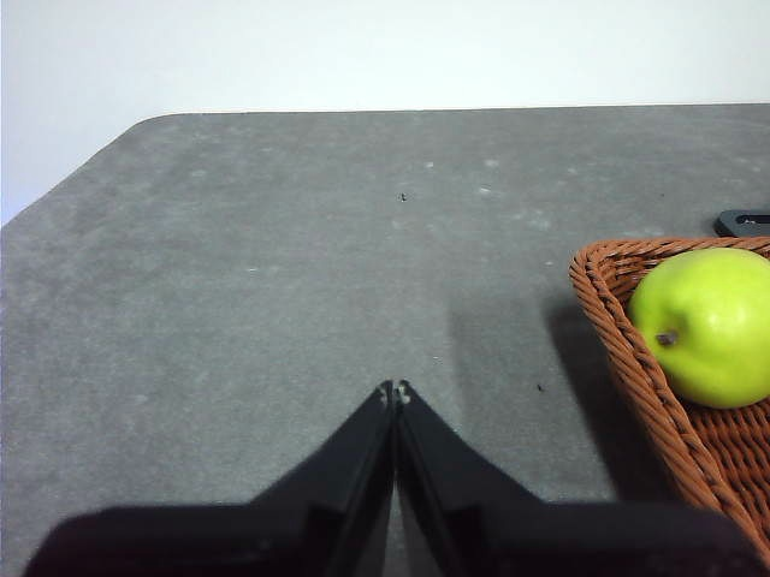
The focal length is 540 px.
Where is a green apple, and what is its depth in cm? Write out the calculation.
Position in the image: (699, 309)
Edges: (699, 250), (699, 403)
Size in the image = 403 - 250 = 153 px
Actual size ≈ 7.0 cm
Depth = focal length · actual size / size in the image = 540 · 7.0 / 153 = 24.7 cm
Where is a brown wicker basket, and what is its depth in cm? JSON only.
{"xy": [720, 483], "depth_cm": 17.2}
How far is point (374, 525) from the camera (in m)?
0.103
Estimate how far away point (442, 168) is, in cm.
56.4
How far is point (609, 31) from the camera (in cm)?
68.8
